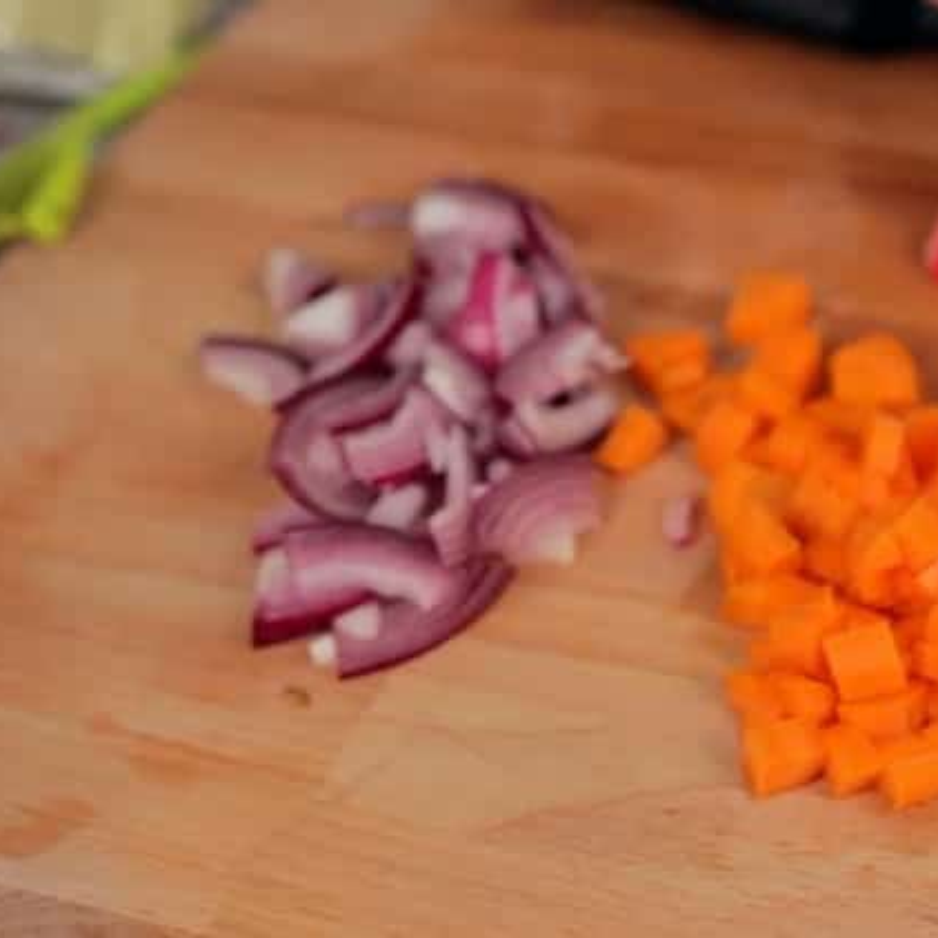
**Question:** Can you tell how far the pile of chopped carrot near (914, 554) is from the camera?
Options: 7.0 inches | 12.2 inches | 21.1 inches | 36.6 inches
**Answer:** 21.1 inches

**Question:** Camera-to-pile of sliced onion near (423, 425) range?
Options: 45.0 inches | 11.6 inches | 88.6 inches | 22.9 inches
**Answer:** 22.9 inches

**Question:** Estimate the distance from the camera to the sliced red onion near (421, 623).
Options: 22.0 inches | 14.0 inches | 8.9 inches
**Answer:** 22.0 inches

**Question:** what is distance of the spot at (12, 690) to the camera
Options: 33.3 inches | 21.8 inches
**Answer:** 21.8 inches

